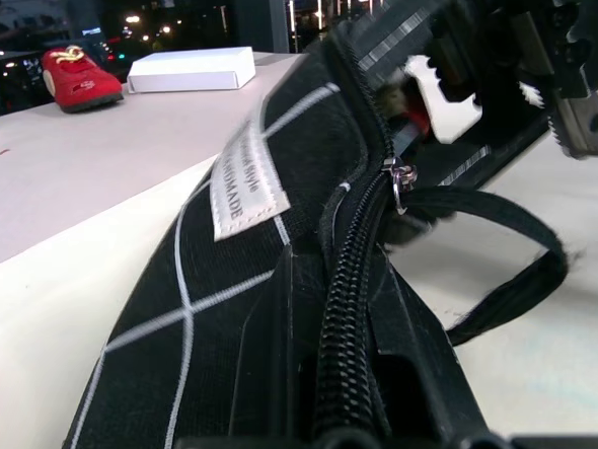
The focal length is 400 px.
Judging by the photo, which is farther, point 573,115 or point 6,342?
point 6,342

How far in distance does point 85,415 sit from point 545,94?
0.533 feet

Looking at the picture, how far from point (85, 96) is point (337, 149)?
563mm

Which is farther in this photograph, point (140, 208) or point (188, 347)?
point (140, 208)

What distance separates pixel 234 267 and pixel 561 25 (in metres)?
0.111

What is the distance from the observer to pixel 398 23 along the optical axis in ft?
0.355

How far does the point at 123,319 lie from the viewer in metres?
0.129

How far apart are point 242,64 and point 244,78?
21mm

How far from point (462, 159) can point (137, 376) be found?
0.118m

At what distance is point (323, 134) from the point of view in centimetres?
11.0

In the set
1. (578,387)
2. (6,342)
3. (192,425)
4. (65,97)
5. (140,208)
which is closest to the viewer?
(192,425)

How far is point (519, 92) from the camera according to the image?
12.6 centimetres

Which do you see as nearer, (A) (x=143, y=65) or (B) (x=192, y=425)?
(B) (x=192, y=425)

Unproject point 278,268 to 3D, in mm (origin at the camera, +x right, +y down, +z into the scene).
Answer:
(-4, 9, 79)

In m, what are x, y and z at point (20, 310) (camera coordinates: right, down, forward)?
(-0.144, 0.045, 0.202)

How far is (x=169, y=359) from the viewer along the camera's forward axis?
109 millimetres

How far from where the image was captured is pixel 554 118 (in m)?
0.119

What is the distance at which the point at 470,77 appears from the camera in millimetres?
131

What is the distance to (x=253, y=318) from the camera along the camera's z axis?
0.238ft

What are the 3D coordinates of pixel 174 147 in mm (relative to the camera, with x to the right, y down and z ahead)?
(-123, -77, 393)

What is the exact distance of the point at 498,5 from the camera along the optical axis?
117mm

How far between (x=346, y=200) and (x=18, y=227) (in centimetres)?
28.3

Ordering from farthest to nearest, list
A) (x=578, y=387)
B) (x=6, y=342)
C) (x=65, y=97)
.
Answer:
(x=65, y=97)
(x=6, y=342)
(x=578, y=387)
